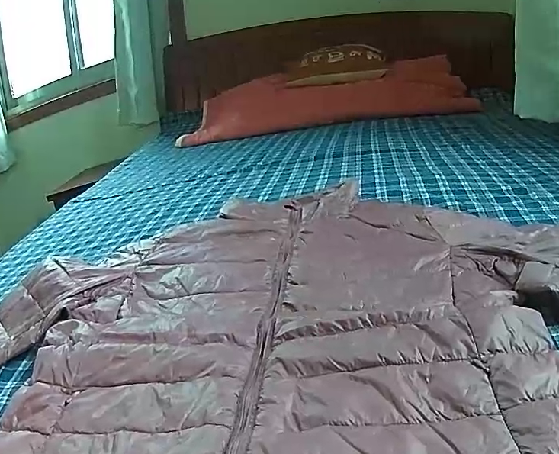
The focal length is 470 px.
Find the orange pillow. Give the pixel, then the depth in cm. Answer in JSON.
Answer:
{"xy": [334, 100], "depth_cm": 145.6}

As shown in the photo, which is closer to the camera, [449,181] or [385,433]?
[385,433]

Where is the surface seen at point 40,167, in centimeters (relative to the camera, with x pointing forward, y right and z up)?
(219.0, -124.1, 37.3)

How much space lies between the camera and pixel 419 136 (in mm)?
1094

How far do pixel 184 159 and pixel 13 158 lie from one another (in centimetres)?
145.4

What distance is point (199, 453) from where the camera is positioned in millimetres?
267

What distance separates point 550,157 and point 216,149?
897 millimetres

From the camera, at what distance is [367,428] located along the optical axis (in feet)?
0.867

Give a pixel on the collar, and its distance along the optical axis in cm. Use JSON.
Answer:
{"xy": [307, 204], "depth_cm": 66.1}

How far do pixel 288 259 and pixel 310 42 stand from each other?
1.518m

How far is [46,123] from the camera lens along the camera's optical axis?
6.961 feet

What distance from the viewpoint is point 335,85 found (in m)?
1.492

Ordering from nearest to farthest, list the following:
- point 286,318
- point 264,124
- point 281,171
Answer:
point 286,318
point 281,171
point 264,124

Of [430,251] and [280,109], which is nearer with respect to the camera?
[430,251]

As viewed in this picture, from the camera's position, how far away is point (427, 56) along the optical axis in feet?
5.658

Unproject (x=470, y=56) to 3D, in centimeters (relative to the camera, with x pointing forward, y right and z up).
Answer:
(169.2, 71.5, 72.7)

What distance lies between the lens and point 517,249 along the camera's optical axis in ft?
1.399

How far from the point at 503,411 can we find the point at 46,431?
1.106 feet

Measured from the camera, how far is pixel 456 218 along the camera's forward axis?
553mm
